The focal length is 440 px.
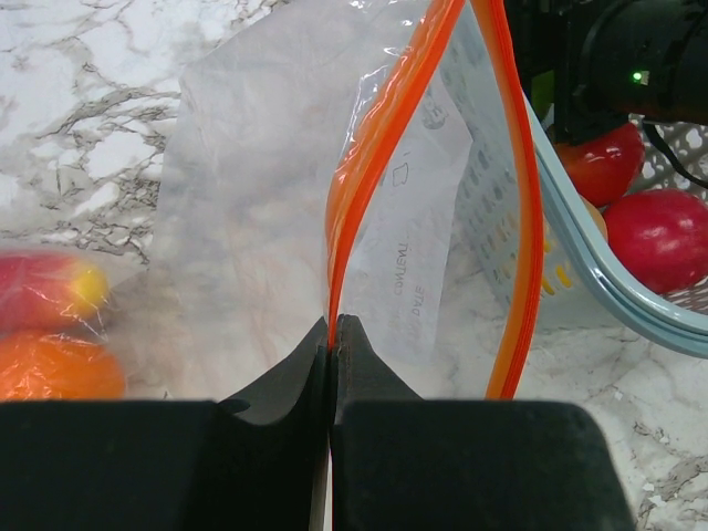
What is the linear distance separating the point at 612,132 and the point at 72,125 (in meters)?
0.436

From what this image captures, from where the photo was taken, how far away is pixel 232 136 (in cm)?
37.7

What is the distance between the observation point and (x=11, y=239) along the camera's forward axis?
0.346 metres

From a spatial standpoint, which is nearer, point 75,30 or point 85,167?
point 85,167

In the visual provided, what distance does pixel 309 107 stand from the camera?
386mm

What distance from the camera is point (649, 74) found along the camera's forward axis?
217mm

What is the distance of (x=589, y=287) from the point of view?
0.194 metres

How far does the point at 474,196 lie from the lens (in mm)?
322

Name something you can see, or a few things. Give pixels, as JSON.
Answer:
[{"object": "clear zip-top bag", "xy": [266, 166]}]

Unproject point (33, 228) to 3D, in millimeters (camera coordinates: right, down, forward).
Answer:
(-264, -35, 349)

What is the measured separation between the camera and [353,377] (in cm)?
8.9

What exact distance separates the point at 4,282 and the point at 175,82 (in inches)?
8.77

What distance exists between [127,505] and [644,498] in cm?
39.9

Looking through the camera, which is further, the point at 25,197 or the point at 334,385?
the point at 25,197

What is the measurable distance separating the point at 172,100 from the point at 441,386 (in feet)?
1.111

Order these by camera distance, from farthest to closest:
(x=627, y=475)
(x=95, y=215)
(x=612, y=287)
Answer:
(x=95, y=215) → (x=627, y=475) → (x=612, y=287)

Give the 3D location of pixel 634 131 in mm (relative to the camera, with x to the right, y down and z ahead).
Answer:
(198, -101, 308)

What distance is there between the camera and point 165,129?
14.87 inches
